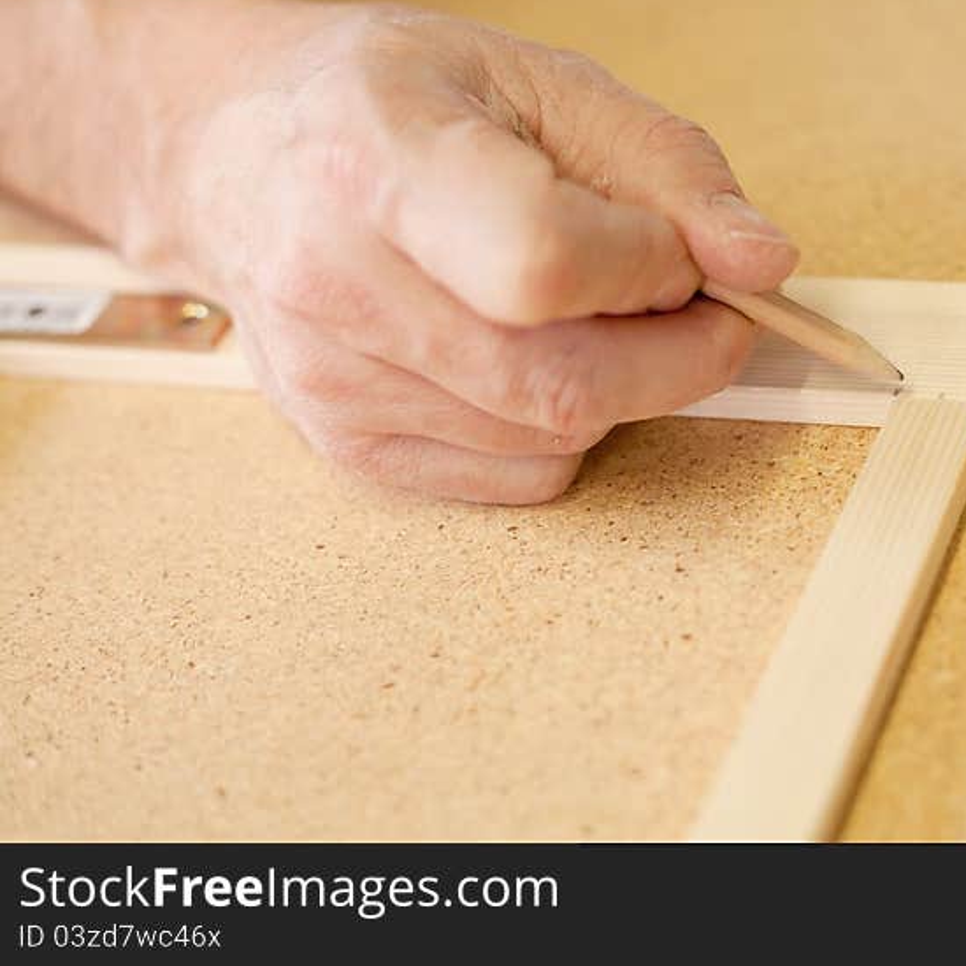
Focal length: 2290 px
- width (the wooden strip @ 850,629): 1.9cm
